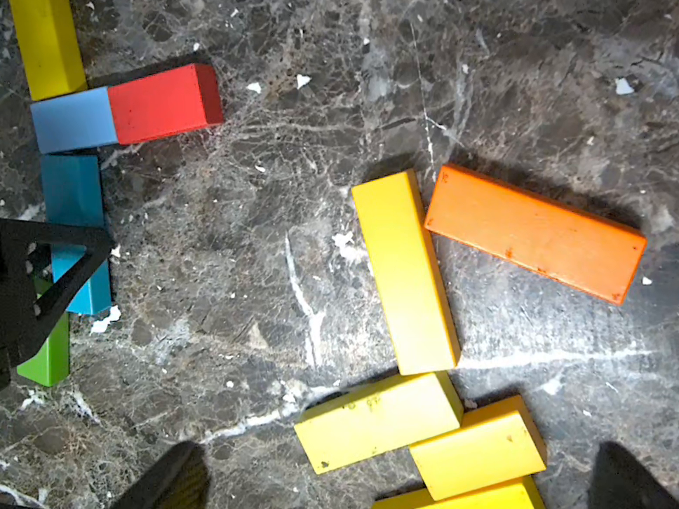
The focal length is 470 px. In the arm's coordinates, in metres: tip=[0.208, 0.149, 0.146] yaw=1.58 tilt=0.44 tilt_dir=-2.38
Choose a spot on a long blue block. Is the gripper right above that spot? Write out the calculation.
Long blue block: pixel (74, 119)
Going straight down, the gripper lands at: (485, 262)
Error right in the image ≈ -0.226 m
Error up in the image ≈ 0.061 m
Image right, in the arm's axes = (cos(yaw), sin(yaw)) = (cos(1.58), sin(1.58)) = (-0.009, 1.000)
Image up, in the arm's axes = (-sin(yaw), cos(yaw)) = (-1.000, -0.009)
Move = error right × image right + error up × image up = -0.226 × (-0.009, 1.000) + 0.061 × (-1.000, -0.009) = (-0.059, -0.227) m
Goal = tip + move = (0.208, 0.149) + (-0.059, -0.227) = (0.149, -0.078) m
Length of the move = √((-0.059)² + (-0.227)²) = 0.235 m
Lined up (within 0.02 m)? 0.235 ≥ 0.02, so no
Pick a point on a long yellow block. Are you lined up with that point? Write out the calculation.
Long yellow block: pixel (388, 201)
Going straight down, the gripper lands at: (485, 262)
Error right in the image ≈ -0.043 m
Error up in the image ≈ 0.027 m
Image right, in the arm's axes = (cos(yaw), sin(yaw)) = (cos(1.58), sin(1.58)) = (-0.009, 1.000)
Image up, in the arm's axes = (-sin(yaw), cos(yaw)) = (-1.000, -0.009)
Move = error right × image right + error up × image up = -0.043 × (-0.009, 1.000) + 0.027 × (-1.000, -0.009) = (-0.027, -0.043) m
Goal = tip + move = (0.208, 0.149) + (-0.027, -0.043) = (0.181, 0.106) m
Length of the move = √((-0.027)² + (-0.043)²) = 0.051 m
Lined up (within 0.02 m)? 0.051 ≥ 0.02, so no
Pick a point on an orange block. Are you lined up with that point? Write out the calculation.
Orange block: pixel (561, 242)
Going straight down, the gripper lands at: (485, 262)
Error right in the image ≈ 0.033 m
Error up in the image ≈ 0.016 m
Image right, in the arm's axes = (cos(yaw), sin(yaw)) = (cos(1.58), sin(1.58)) = (-0.009, 1.000)
Image up, in the arm's axes = (-sin(yaw), cos(yaw)) = (-1.000, -0.009)
Move = error right × image right + error up × image up = 0.033 × (-0.009, 1.000) + 0.016 × (-1.000, -0.009) = (-0.016, 0.033) m
Goal = tip + move = (0.208, 0.149) + (-0.016, 0.033) = (0.192, 0.182) m
Length of the move = √((-0.016)² + 0.033²) = 0.037 m
Lined up (within 0.02 m)? 0.037 ≥ 0.02, so no
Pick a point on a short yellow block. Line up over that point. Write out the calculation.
Short yellow block: pixel (397, 411)
Going straight down, the gripper lands at: (485, 262)
Error right in the image ≈ -0.038 m
Error up in the image ≈ -0.071 m
Image right, in the arm's axes = (cos(yaw), sin(yaw)) = (cos(1.58), sin(1.58)) = (-0.009, 1.000)
Image up, in the arm's axes = (-sin(yaw), cos(yaw)) = (-1.000, -0.009)
Move = error right × image right + error up × image up = -0.038 × (-0.009, 1.000) + (-0.071) × (-1.000, -0.009) = (0.071, -0.037) m
Goal = tip + move = (0.208, 0.149) + (0.071, -0.037) = (0.279, 0.112) m
Length of the move = √(0.071² + (-0.037)²) = 0.080 m
Lined up before the move (within 0.02 m)? 0.080 ≥ 0.02, so no
